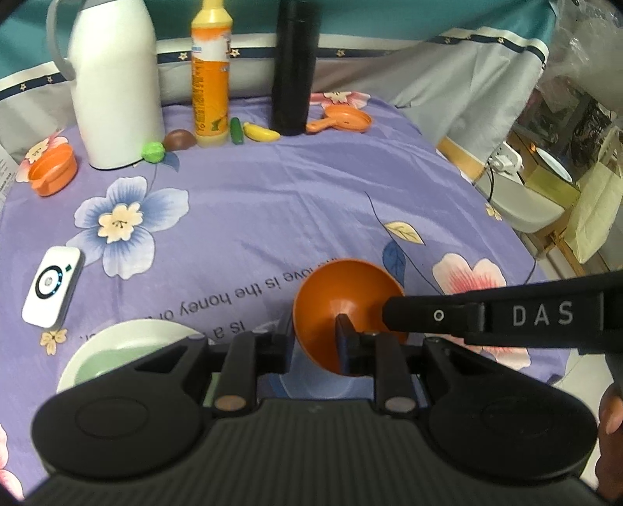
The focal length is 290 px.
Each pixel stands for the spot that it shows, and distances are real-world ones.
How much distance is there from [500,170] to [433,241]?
431mm

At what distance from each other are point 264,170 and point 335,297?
276mm

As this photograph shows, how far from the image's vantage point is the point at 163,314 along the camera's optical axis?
0.774ft

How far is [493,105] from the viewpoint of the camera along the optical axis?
1.652 feet

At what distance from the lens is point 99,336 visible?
190 mm

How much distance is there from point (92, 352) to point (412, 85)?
2.438 ft

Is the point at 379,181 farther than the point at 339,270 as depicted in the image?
Yes

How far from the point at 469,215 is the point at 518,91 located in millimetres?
375

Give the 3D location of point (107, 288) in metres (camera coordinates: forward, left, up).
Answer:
(0.239, 0.212, -0.041)

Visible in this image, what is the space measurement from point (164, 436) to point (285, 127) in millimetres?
466

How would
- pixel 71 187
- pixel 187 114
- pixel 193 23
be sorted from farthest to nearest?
pixel 187 114, pixel 71 187, pixel 193 23

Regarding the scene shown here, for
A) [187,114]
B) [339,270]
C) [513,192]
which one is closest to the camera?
[339,270]

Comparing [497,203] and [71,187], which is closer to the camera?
[71,187]

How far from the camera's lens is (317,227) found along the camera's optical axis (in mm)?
331

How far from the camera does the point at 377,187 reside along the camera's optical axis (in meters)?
0.397

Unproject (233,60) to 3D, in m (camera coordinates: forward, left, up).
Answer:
(0.407, 0.139, 0.324)

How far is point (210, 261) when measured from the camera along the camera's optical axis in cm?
28.1

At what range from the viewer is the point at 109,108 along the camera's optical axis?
0.282 meters

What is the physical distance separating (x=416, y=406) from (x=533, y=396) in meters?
0.032

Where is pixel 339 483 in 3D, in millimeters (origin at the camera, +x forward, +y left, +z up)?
(37, -4, -41)

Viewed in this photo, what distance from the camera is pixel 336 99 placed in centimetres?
54.3

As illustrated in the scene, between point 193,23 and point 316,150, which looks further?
point 316,150

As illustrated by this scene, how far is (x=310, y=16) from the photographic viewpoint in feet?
1.011
